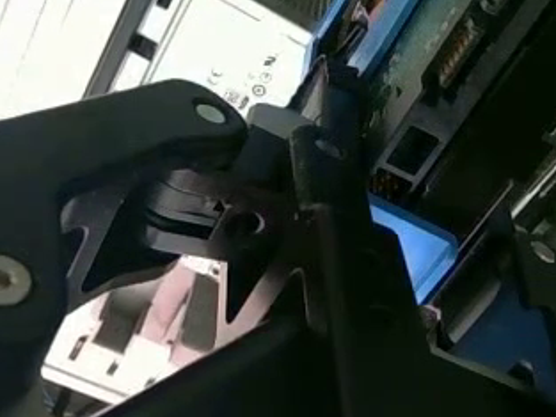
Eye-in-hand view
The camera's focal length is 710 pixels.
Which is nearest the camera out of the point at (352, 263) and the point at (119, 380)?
Checking the point at (352, 263) against the point at (119, 380), the one with less depth is the point at (352, 263).

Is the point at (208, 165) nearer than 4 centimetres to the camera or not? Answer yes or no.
No.

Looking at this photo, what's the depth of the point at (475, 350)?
The point at (475, 350) lies at roughly 11.7 centimetres from the camera.

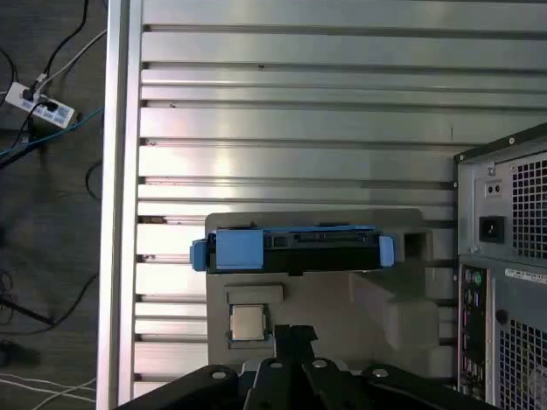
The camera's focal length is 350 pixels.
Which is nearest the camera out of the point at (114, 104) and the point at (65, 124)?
Checking the point at (114, 104) against the point at (65, 124), the one with less depth is the point at (114, 104).

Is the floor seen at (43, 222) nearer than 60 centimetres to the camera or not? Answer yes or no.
No.

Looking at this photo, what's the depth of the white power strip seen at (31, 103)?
The white power strip seen at (31, 103) lies at roughly 116.8 centimetres from the camera.

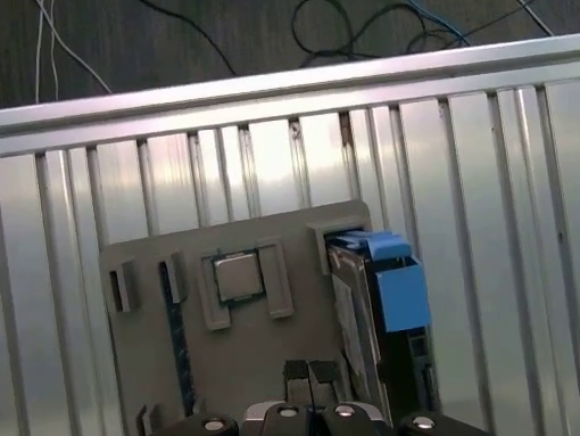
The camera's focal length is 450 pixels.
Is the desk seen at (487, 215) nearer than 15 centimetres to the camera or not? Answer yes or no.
No.

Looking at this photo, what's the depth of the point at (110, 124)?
The point at (110, 124) lies at roughly 34.8 centimetres from the camera.

